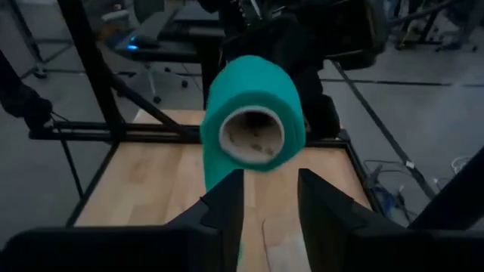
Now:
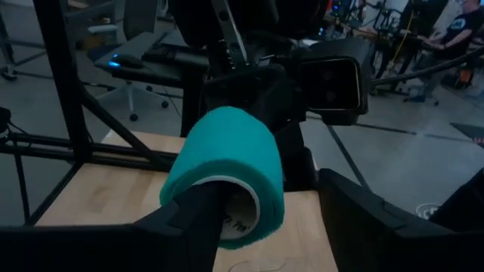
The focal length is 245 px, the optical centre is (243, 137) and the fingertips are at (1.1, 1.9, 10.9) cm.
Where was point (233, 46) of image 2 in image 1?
[245, 3]
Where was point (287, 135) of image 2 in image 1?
[305, 81]
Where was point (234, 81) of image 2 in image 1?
[250, 36]
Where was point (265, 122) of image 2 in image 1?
[281, 66]
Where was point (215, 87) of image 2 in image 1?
[233, 45]
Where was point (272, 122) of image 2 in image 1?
[289, 69]
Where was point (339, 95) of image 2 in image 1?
[353, 37]
